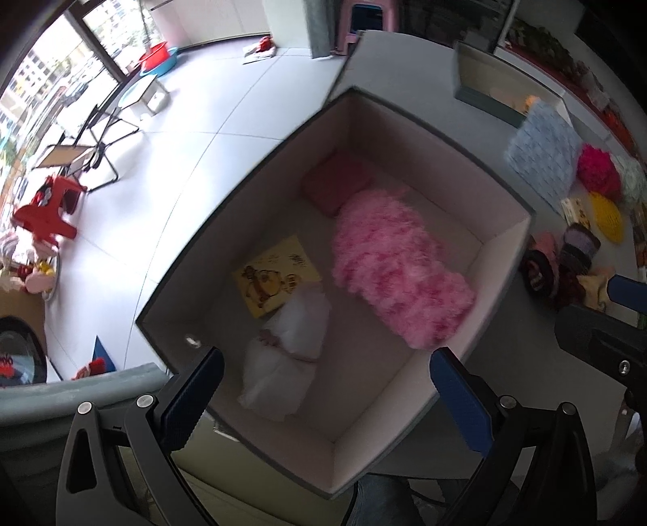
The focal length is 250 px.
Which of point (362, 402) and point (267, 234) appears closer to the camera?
point (362, 402)

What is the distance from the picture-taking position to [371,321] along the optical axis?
23.8cm

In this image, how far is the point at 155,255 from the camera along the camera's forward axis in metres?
0.886

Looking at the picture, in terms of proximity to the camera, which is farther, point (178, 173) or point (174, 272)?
point (178, 173)

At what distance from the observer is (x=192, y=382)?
0.245 ft

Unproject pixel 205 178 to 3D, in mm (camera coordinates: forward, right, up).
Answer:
(927, -521, 424)

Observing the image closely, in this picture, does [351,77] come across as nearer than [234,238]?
No

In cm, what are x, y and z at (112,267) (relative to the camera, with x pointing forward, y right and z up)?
(90.3, -106.5, 4.6)

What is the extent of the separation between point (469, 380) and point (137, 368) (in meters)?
1.011

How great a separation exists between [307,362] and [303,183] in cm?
17.4

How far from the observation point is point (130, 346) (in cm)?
82.9

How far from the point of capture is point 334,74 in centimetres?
99.3

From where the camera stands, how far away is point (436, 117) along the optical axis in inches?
11.13

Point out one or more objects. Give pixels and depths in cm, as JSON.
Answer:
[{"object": "large open box", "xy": [501, 230], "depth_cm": 20.5}, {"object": "yellow tissue pack", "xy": [275, 279], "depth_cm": 22.9}, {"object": "dark pink cloth", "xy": [336, 182], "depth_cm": 24.7}]

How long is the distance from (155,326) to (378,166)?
0.284 metres

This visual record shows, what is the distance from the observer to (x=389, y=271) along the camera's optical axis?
0.601ft

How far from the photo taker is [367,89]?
11.73 inches

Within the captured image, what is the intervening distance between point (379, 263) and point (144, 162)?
1.455 m
